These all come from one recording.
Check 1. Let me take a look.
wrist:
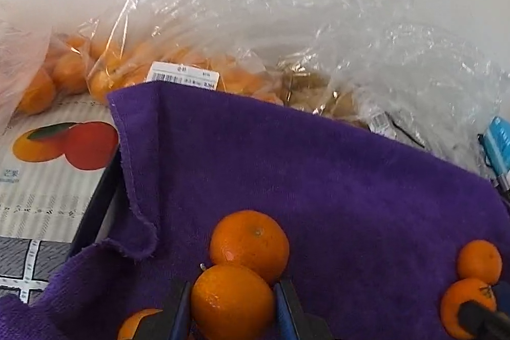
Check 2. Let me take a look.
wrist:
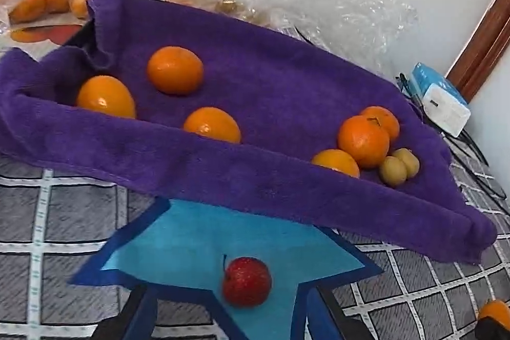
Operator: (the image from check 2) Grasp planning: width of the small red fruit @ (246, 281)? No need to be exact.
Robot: Around 0.02 m, I'd say.
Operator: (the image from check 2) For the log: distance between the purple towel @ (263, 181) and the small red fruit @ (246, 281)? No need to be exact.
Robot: Just about 0.05 m.
